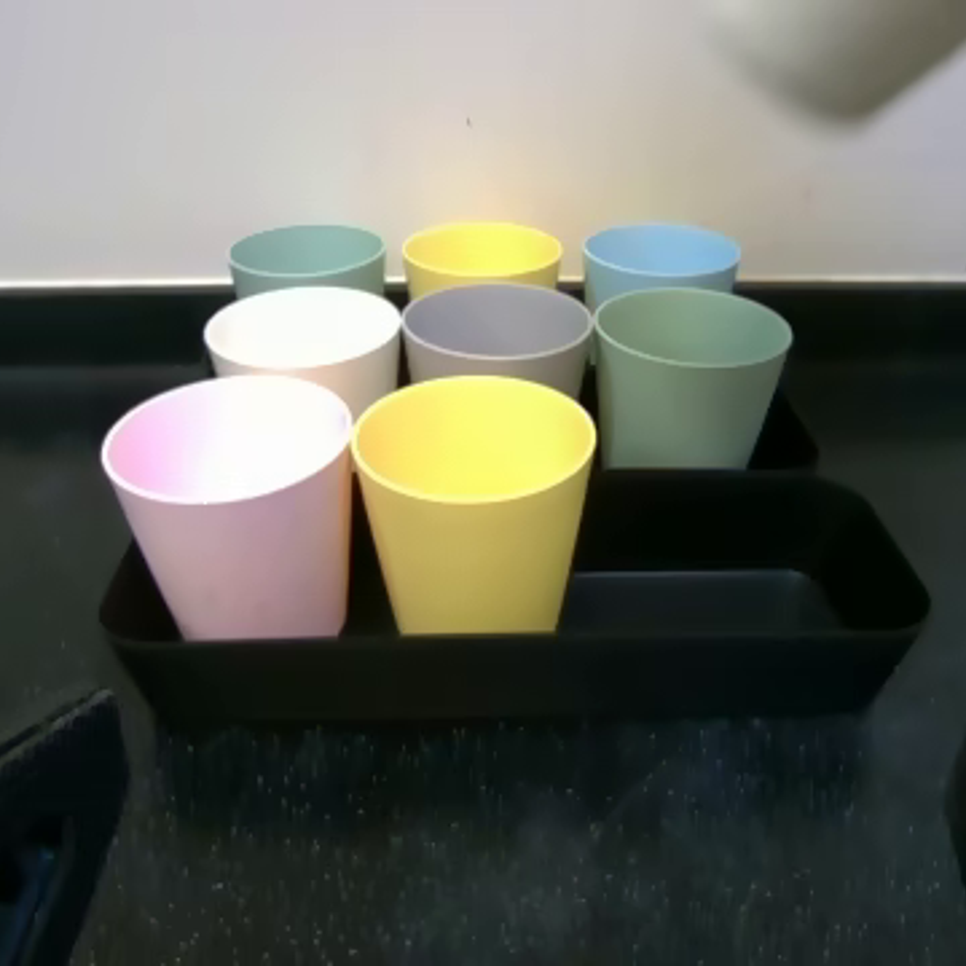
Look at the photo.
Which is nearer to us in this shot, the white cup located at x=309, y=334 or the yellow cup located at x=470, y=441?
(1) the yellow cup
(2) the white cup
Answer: 1
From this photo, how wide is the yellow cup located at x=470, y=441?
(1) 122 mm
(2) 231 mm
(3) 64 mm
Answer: 3
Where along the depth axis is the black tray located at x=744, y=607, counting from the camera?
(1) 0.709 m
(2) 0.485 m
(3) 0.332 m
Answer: 3
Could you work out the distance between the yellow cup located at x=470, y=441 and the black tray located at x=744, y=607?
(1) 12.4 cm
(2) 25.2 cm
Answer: 1
